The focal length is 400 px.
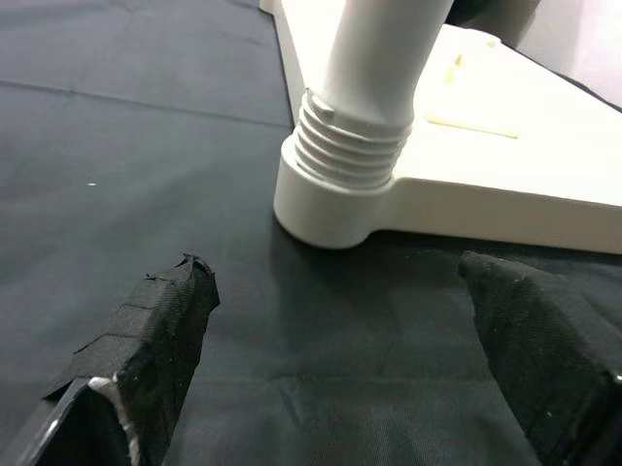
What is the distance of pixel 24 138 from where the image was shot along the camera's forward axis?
0.673ft

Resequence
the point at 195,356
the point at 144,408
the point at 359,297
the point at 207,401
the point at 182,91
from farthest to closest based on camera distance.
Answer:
the point at 182,91 > the point at 359,297 > the point at 207,401 > the point at 195,356 > the point at 144,408

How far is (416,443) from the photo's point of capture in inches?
4.99

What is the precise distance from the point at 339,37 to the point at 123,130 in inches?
6.03

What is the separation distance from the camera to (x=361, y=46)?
132 mm

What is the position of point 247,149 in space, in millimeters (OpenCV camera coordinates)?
(-41, -52, 246)

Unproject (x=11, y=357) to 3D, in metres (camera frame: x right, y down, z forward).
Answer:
(-0.091, 0.038, 0.118)

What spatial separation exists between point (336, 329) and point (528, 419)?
0.281 ft

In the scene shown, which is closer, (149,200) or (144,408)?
(144,408)

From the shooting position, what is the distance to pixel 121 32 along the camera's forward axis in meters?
0.363

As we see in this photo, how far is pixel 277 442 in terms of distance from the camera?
0.117m

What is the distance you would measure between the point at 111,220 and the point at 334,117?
0.108 metres

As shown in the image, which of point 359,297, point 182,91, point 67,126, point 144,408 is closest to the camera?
point 144,408

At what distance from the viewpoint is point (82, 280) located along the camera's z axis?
14.5cm

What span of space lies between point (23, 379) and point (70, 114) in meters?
0.174

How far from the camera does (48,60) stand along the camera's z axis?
278mm

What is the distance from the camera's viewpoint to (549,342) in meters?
0.071

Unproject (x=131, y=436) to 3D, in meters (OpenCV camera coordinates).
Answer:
(-0.029, 0.033, 0.063)

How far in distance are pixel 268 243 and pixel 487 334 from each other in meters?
0.111

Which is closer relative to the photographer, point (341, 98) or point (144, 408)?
point (144, 408)

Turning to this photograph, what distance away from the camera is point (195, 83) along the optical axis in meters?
0.308

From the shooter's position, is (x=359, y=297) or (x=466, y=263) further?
(x=359, y=297)

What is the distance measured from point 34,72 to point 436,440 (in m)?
0.315
